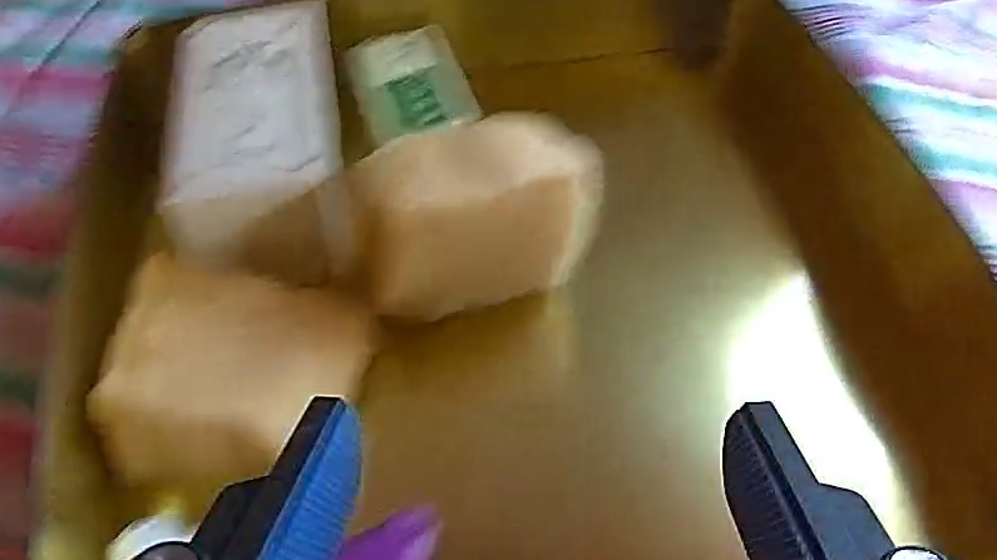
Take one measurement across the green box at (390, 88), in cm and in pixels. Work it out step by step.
Real size ~ 4.2 cm
Edge pixels: (353, 99), (461, 68)
Size in the image = sqrt((461 - 353)**2 + (99 - 68)**2) = 112 px
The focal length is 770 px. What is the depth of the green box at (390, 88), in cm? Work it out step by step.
Depth = focal length * real size / size in the image = 770 * 4.2 / 112 = 28.9 cm
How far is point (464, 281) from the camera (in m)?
0.23
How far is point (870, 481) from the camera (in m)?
0.22
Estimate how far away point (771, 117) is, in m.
0.33
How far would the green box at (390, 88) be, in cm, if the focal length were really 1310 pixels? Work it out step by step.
Depth = focal length * real size / size in the image = 1310 * 4.2 / 112 = 49.1 cm
